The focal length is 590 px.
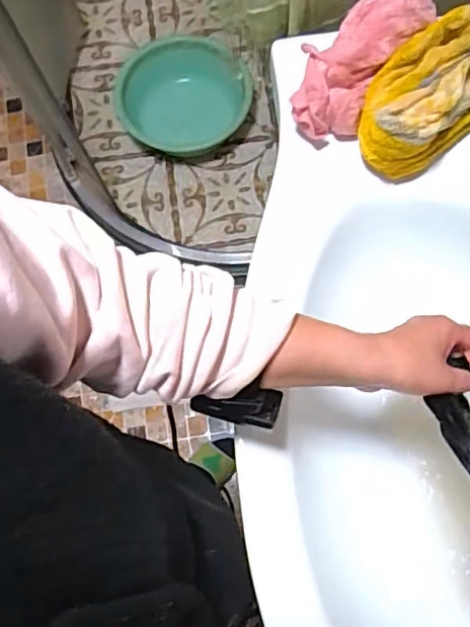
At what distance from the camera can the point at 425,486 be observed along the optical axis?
0.626m

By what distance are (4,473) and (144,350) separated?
0.527 ft

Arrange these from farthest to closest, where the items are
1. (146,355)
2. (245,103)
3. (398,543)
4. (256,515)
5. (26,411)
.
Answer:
(245,103)
(398,543)
(256,515)
(146,355)
(26,411)

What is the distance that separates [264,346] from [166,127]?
58.22 inches

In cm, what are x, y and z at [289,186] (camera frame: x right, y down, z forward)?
(5.8, -13.1, 62.7)

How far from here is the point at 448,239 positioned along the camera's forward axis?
0.625 metres

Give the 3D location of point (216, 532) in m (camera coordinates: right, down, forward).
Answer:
(-0.016, 0.196, 0.511)

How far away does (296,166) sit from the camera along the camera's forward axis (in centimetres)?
63.3

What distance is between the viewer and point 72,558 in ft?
0.849

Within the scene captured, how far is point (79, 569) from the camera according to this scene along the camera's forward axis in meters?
0.263

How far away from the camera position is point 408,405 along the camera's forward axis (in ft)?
2.138

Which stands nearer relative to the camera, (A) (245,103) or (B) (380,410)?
(B) (380,410)

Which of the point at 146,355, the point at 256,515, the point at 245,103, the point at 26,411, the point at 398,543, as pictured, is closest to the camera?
the point at 26,411

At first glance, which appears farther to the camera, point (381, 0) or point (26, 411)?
point (381, 0)

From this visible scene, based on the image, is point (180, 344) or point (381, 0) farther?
point (381, 0)

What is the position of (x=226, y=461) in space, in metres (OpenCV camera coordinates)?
(-0.018, 0.351, 1.363)

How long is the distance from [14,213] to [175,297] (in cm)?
11.0

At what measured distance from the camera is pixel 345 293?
0.604m

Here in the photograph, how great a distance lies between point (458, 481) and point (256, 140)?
4.261 feet

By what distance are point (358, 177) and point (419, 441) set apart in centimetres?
29.8

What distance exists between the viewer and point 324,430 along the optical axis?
1.998ft

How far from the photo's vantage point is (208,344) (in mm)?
401

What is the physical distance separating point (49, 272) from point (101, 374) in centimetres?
9.4
